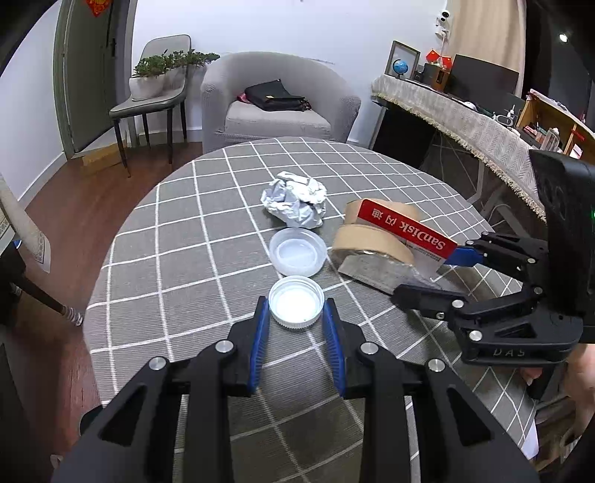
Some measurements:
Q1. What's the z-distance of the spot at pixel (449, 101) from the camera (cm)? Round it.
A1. 72 centimetres

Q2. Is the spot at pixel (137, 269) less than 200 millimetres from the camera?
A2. Yes

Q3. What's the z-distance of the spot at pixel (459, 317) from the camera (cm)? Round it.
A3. 10 centimetres

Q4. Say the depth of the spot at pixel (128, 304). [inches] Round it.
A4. 5 inches

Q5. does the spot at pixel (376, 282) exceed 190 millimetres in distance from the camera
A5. No

